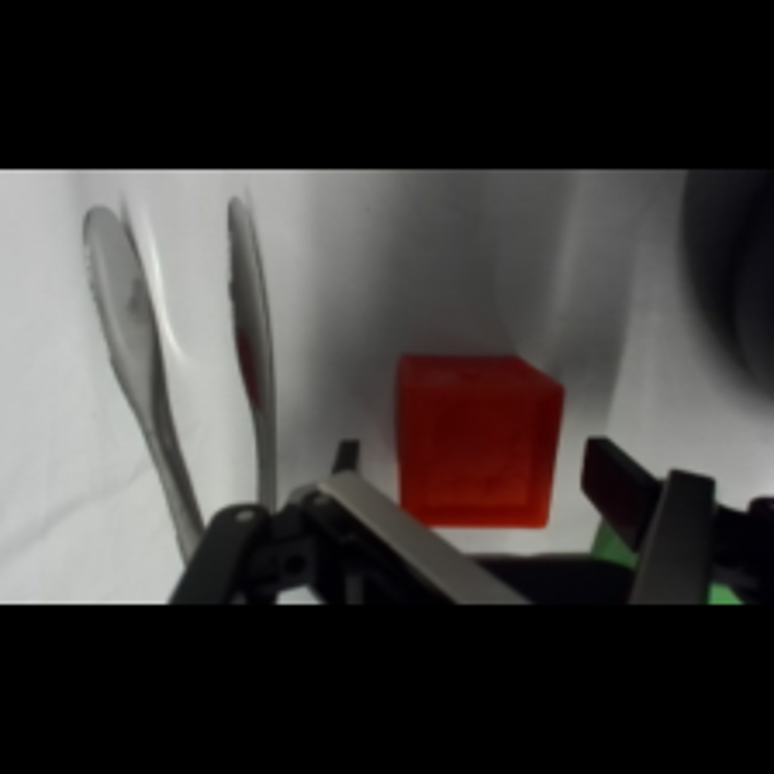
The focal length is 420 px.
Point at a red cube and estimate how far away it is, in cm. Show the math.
Pixel: (478, 440)
Opposite edges: (399, 442), (558, 442)
Size in the image = 558 - 399 = 159 px
Physical size ≈ 5.7 cm
Depth = focal length * physical size / size in the image = 420 * 5.7 / 159 = 15.1 cm
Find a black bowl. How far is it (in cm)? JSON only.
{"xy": [734, 260], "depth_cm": 18.0}
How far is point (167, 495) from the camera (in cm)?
20.4
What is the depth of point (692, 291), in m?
0.183
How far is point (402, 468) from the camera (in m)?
0.152
